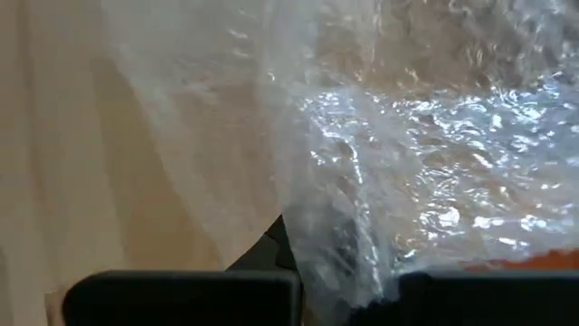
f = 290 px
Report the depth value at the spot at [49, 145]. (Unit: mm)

176

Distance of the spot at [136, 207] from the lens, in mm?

184

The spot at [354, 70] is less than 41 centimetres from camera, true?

Yep

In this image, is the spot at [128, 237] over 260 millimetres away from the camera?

Nope

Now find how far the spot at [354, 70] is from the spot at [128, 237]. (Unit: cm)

19.3

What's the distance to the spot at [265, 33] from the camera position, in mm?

224

